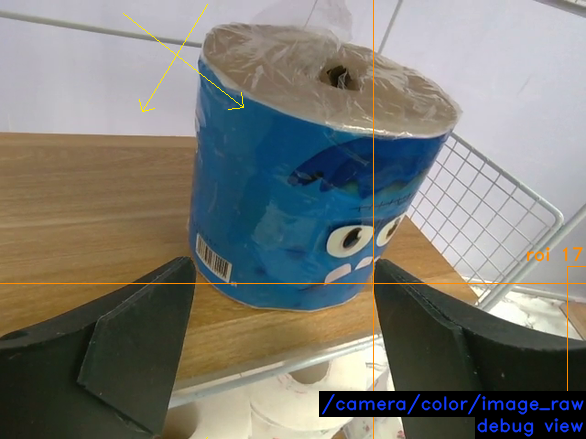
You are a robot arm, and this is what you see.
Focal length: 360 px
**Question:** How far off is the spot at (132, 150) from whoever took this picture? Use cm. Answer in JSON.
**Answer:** {"result_cm": 24.6}

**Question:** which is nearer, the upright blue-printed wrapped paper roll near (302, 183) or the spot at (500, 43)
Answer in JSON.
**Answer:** {"result": "upright blue-printed wrapped paper roll near (302, 183)"}

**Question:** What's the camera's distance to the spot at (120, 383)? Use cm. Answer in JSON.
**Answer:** {"result_cm": 8.8}

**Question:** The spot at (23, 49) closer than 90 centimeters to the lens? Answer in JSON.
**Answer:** {"result": true}

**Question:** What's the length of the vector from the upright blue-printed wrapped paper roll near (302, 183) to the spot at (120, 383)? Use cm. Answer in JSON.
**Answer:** {"result_cm": 8.0}

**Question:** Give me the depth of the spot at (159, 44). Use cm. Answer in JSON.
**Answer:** {"result_cm": 40.2}

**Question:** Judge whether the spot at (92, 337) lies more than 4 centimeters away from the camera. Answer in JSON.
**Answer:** {"result": true}

